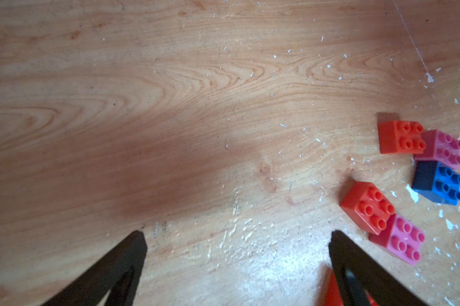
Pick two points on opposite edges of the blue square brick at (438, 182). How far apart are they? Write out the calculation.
True size ≈ 3.8 cm
Edge pixels: (434, 202), (443, 164)
Size in the image = √((443 − 434)² + (202 − 164)²) = 39 px
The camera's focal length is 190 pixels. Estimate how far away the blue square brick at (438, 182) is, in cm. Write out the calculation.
Distance from the camera = focal length × true size ÷ size in the image = 190 × 3.8 ÷ 39 = 18.5 cm
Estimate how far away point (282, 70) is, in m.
0.196
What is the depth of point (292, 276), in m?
0.163
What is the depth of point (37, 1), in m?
0.163
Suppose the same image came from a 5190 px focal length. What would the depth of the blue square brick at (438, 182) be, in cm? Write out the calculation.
Distance from the camera = focal length × true size ÷ size in the image = 5190 × 3.8 ÷ 39 = 505.7 cm
